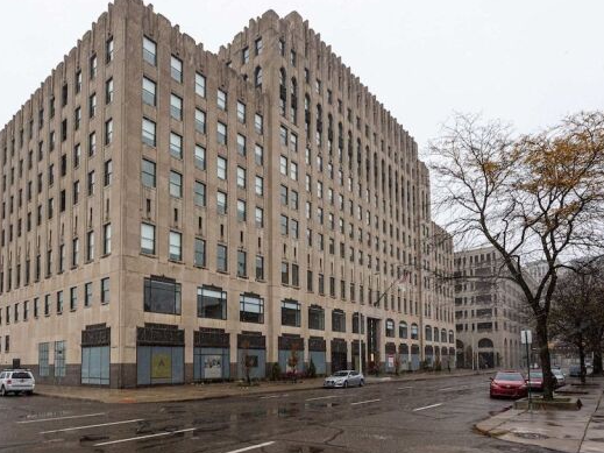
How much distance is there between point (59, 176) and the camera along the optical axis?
50796 millimetres

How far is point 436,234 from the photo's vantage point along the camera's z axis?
27.5m

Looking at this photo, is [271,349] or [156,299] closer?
[156,299]

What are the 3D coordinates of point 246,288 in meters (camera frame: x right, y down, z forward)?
(-4.97, 5.48, 52.52)

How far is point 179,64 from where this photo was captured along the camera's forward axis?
1910 inches

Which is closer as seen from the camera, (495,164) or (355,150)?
(495,164)

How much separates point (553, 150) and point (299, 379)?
127 ft

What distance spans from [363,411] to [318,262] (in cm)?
4168

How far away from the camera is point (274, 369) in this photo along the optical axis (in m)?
52.5

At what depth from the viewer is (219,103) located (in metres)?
52.4

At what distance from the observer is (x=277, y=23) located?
201ft

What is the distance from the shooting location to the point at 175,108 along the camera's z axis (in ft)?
155

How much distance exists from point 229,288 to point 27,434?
33.9 m

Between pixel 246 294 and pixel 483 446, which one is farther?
pixel 246 294

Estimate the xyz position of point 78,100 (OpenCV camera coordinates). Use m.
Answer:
(-18.84, -10.60, 49.41)

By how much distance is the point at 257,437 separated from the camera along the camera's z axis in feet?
50.6

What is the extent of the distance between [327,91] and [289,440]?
59887mm

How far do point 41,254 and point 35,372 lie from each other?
33.9 feet

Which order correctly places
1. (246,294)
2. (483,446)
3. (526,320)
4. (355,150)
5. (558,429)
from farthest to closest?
(355,150) > (526,320) > (246,294) > (558,429) > (483,446)

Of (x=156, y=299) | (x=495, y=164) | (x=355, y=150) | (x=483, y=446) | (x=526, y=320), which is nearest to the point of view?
(x=483, y=446)

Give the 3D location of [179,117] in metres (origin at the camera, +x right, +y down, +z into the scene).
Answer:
(-9.90, -8.86, 47.65)

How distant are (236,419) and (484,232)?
13879 millimetres

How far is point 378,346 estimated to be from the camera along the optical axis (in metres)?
77.9
